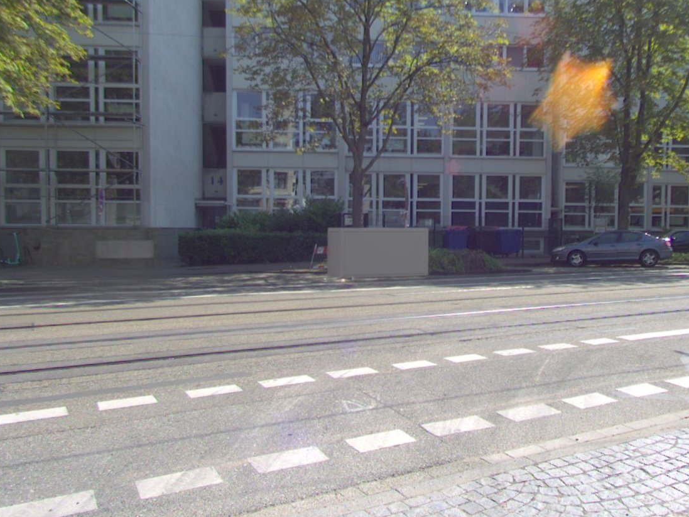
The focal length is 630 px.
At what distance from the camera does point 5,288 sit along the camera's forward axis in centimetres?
1407

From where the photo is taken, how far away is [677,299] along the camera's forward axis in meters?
12.2

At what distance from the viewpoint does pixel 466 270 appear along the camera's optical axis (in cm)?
1955

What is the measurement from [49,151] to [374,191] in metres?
15.2

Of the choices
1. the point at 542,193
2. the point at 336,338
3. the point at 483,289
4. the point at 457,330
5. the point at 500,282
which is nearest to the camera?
the point at 336,338

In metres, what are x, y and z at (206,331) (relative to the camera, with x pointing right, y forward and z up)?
(-1.78, 8.38, -0.92)

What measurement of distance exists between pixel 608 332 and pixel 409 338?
279 cm

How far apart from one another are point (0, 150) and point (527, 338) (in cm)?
2297

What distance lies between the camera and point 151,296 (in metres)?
12.6

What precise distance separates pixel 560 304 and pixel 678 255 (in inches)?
708

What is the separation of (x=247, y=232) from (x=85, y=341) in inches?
695

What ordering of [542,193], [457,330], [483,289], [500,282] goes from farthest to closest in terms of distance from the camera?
[542,193] → [500,282] → [483,289] → [457,330]

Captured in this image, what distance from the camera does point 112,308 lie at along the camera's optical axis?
10724 millimetres

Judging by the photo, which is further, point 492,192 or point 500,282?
point 492,192

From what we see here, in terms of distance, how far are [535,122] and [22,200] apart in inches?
1002

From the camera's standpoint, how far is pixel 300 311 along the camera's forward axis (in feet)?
33.3

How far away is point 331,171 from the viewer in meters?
31.2

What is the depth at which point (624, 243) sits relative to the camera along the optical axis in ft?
77.8

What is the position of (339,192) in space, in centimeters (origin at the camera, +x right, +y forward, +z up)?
(-19, 3113, 319)

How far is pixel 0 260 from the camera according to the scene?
2142 centimetres

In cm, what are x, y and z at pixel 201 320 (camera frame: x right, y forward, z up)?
(-206, 930, -86)

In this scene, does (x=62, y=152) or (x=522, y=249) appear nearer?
(x=62, y=152)

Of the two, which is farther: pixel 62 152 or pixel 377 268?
pixel 62 152
